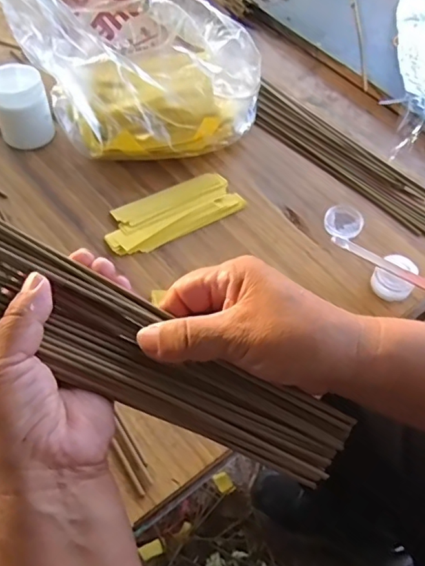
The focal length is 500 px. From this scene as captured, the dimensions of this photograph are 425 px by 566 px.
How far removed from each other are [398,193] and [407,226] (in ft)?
0.141

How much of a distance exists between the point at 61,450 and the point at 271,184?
14.66 inches

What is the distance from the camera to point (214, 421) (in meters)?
0.265

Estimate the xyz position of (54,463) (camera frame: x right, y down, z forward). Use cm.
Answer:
(-7.4, 8.4, 23.4)

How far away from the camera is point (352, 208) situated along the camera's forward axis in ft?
1.662

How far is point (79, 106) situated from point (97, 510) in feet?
1.339

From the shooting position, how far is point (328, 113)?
598mm

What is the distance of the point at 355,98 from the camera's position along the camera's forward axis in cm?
61.6

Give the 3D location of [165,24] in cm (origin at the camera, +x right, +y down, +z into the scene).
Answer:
(-5.1, -28.0, 55.4)

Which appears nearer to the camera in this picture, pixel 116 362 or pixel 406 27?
pixel 116 362

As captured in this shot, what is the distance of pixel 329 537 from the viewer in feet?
2.347

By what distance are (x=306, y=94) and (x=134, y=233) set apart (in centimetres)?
29.8

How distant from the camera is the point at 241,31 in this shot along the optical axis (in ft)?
1.707

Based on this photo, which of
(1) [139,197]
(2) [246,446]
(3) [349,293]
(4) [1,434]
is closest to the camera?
(4) [1,434]

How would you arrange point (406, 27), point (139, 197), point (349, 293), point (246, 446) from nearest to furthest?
point (246, 446) → point (349, 293) → point (139, 197) → point (406, 27)

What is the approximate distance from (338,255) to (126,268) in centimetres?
20.0

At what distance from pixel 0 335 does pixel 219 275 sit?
0.371ft

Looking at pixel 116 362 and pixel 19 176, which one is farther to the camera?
pixel 19 176

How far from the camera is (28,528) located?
223 mm

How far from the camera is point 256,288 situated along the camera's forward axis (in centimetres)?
26.1

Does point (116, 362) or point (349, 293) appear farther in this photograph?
point (349, 293)

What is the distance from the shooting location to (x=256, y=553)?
70.4 centimetres

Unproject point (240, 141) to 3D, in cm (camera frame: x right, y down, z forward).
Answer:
(3.1, -15.7, 56.6)
